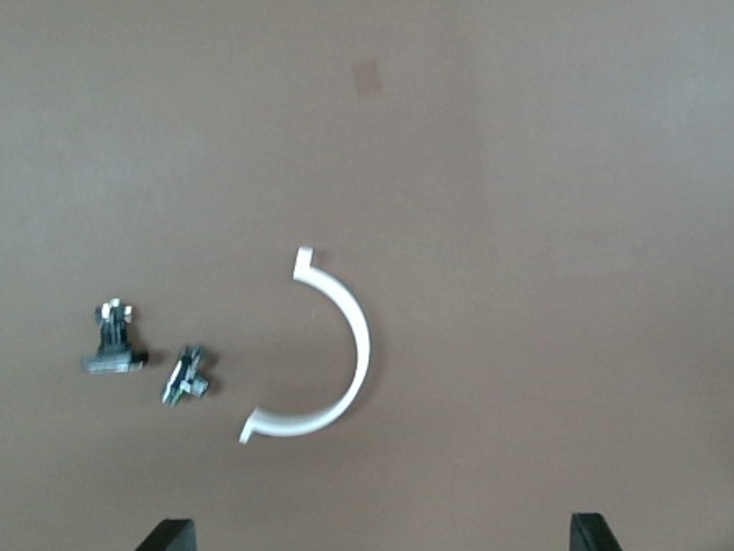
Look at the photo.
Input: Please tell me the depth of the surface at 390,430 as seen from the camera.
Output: 615 millimetres
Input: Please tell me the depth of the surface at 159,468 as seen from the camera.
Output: 657 millimetres
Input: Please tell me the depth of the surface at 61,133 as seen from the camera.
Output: 628 millimetres
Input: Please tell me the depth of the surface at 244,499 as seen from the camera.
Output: 648 millimetres
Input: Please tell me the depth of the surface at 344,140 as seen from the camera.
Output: 587 millimetres
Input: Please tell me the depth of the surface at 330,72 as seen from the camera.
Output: 581 millimetres
